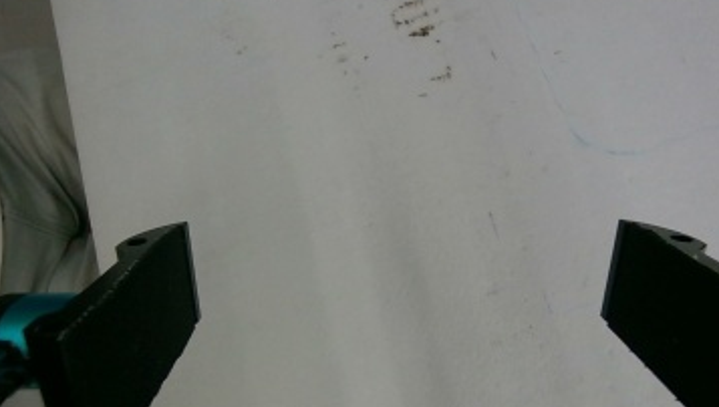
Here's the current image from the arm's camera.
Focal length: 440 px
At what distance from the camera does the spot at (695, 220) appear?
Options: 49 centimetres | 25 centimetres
25 centimetres
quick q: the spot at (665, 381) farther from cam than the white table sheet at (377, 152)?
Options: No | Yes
No
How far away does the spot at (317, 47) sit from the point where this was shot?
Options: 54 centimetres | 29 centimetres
29 centimetres
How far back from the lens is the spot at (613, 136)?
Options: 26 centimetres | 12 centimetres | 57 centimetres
26 centimetres
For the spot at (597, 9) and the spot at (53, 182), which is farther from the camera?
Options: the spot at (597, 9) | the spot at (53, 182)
the spot at (53, 182)
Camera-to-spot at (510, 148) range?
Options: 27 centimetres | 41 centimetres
27 centimetres
